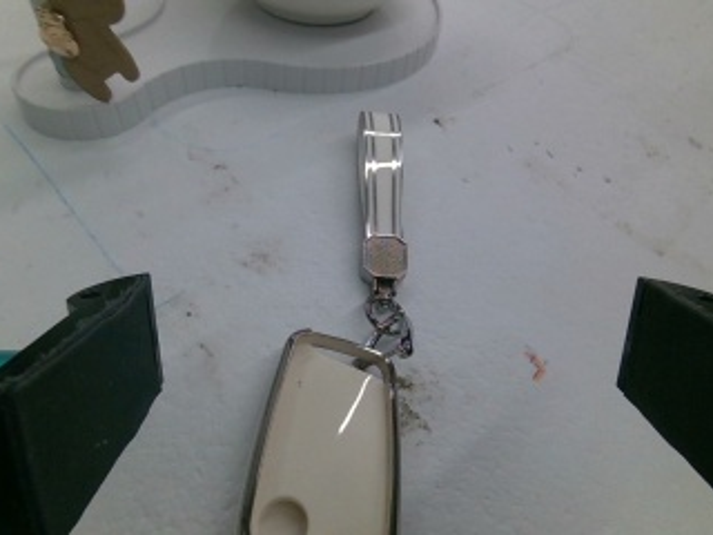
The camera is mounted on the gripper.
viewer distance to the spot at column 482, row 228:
21.2 centimeters.
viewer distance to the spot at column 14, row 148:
20.6 centimeters.
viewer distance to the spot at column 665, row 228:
22.7 centimeters.
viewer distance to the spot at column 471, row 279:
19.3 centimeters.
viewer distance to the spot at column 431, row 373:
16.6 centimeters.
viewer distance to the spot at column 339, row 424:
13.8 centimeters.
